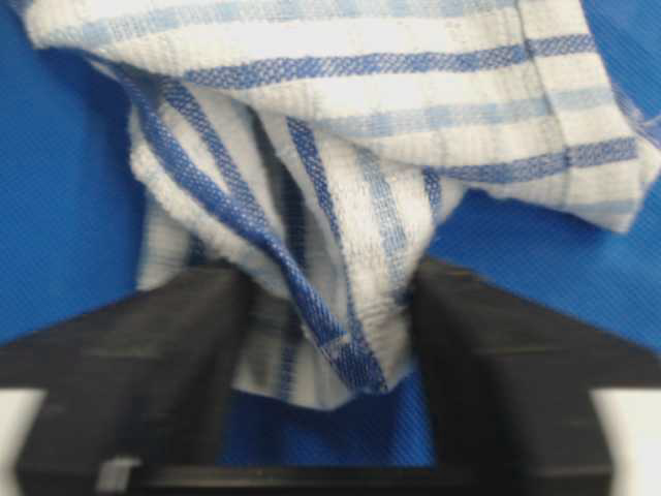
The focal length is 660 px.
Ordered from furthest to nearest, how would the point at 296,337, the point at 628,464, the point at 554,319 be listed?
1. the point at 296,337
2. the point at 554,319
3. the point at 628,464

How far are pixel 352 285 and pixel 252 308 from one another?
0.036 metres

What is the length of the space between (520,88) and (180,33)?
71mm

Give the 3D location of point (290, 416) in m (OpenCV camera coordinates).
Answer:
(-0.007, 0.044, 0.166)

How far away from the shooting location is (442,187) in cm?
13.8

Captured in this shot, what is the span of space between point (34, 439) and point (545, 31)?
0.401 ft

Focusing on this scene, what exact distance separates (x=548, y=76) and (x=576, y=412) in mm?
81

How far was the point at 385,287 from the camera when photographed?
0.434ft

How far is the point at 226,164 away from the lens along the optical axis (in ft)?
0.435

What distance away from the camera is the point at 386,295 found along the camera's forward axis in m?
0.133

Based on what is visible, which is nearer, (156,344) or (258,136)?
(156,344)

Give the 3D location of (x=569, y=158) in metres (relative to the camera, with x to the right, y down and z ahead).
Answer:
(0.052, -0.018, 0.137)

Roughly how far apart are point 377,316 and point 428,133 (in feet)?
0.123

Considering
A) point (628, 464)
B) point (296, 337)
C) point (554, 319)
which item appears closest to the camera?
point (628, 464)

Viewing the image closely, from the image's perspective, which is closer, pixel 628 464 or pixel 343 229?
pixel 628 464

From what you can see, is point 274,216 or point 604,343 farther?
point 274,216

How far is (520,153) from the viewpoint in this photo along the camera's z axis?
0.135 m

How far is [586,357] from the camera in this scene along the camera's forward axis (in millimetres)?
91

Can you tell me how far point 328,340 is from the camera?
13.1cm

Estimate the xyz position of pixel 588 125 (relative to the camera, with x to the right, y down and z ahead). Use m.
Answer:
(0.056, -0.025, 0.137)

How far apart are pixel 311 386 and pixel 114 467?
66mm

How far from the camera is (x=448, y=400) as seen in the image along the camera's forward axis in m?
0.116

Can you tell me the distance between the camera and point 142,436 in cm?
9.2
